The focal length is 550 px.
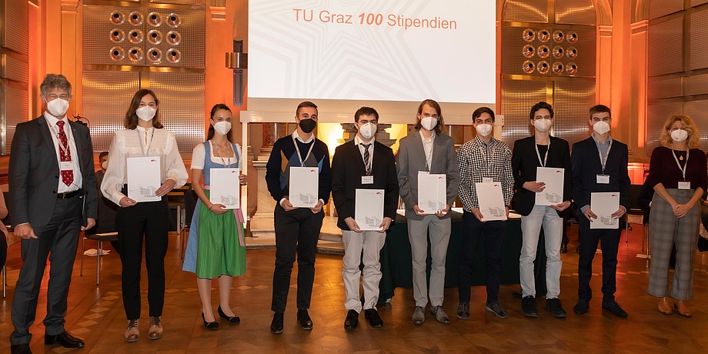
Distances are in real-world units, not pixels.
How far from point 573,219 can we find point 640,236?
6.31 feet

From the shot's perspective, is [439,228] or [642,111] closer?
[439,228]

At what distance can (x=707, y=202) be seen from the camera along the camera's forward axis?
5062 mm

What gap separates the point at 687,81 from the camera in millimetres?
8930

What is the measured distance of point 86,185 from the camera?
346 centimetres

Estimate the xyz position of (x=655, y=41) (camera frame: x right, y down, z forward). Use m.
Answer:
(5.22, -2.35, 9.58)

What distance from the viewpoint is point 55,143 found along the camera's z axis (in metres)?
3.26

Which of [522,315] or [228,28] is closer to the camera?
[522,315]

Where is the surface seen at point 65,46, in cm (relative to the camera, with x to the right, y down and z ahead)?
(-458, -207, 877)

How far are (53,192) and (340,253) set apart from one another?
397 centimetres

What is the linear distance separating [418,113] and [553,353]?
1.82 meters

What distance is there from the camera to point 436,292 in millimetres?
4016

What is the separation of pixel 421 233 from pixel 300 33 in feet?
9.84

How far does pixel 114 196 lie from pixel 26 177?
0.47m

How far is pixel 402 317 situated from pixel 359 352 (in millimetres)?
828

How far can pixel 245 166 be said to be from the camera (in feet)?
17.3

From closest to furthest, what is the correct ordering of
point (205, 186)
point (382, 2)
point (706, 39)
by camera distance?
point (205, 186), point (382, 2), point (706, 39)

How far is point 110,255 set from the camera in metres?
6.67

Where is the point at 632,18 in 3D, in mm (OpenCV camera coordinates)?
(5027, -2871, 9992)

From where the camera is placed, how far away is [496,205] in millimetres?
3926

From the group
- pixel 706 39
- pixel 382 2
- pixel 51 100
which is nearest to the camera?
pixel 51 100

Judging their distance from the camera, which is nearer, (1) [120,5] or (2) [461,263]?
(2) [461,263]

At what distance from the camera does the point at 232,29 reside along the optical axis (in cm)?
917
